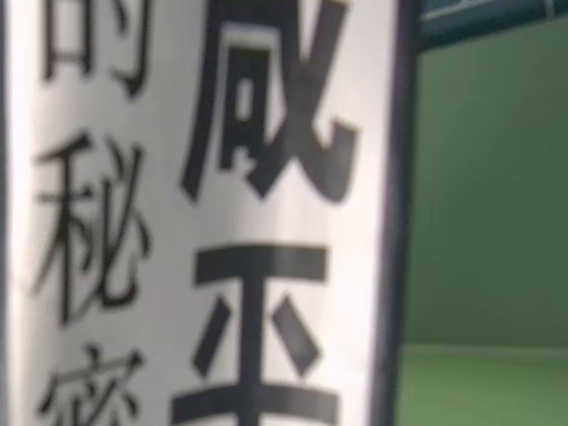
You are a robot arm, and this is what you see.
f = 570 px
Along the camera's viewing axis, point [514, 57] is 0.380 m out.
In camera coordinates, point [499, 86] has a depth of 0.372 m.
The camera is separated from point [561, 61] by 0.364 m.
